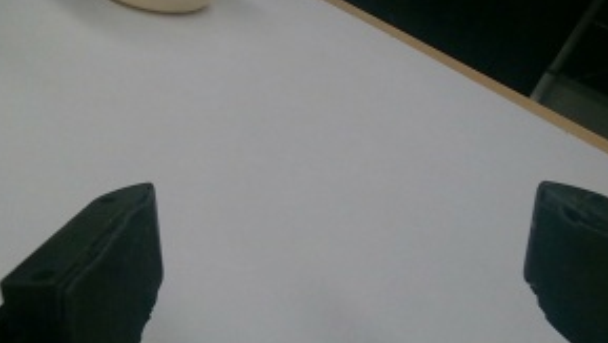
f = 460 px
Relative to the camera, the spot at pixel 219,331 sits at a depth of 0.169 m.
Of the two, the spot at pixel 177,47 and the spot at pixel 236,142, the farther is the spot at pixel 177,47.
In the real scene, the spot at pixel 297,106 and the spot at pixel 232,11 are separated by 0.168 m, point to point.
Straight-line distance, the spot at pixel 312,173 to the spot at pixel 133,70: 0.141 m.
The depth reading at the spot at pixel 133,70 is 0.301 m.
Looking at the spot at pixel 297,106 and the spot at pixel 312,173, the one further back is the spot at pixel 297,106.
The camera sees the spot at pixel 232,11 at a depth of 0.435 m.
